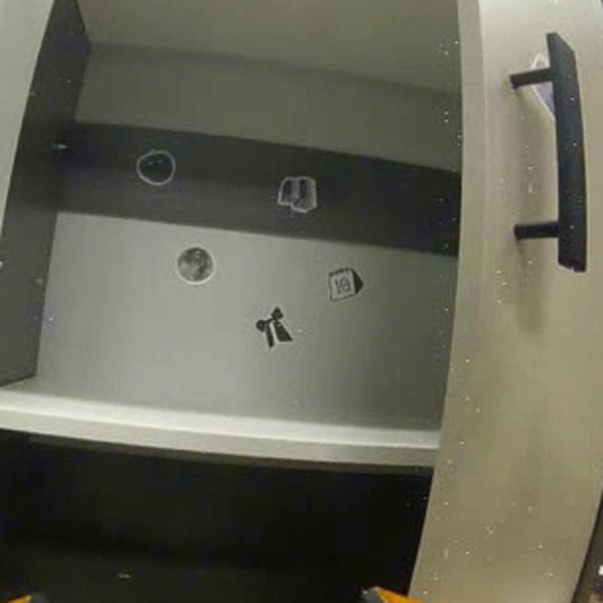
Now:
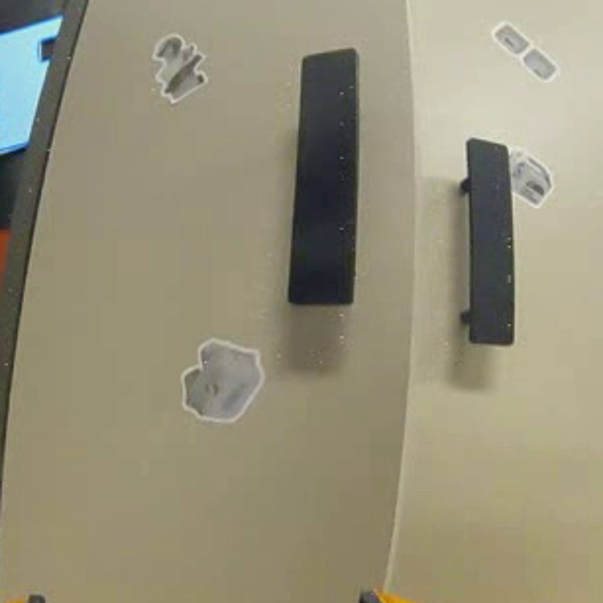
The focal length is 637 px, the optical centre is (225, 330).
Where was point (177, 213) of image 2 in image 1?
moved
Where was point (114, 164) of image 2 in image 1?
moved
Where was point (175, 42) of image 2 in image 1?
moved
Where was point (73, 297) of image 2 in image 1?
moved
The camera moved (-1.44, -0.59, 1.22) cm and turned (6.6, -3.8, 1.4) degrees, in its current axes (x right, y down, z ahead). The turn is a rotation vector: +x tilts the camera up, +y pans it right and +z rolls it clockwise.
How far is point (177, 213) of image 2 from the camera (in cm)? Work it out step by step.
In image 1: it moved, so can't triangulate
Depth by eye ≈ 35.6 cm
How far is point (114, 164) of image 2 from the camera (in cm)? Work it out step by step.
In image 1: it moved, so can't triangulate
Depth by eye ≈ 38.9 cm
